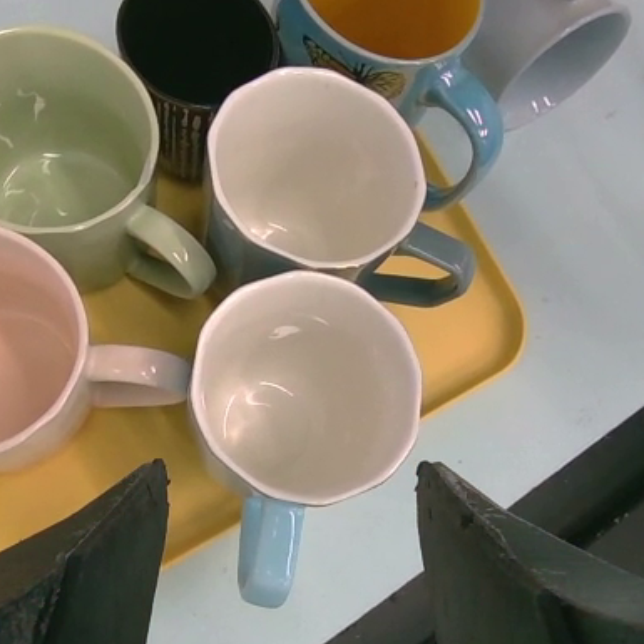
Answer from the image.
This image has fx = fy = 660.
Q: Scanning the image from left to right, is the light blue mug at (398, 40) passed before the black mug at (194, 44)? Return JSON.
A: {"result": "no"}
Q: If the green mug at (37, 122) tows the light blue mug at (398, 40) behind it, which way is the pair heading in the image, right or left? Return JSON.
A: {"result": "left"}
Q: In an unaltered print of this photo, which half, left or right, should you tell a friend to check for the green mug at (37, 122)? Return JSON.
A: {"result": "left"}
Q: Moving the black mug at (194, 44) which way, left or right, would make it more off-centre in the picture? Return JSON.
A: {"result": "left"}
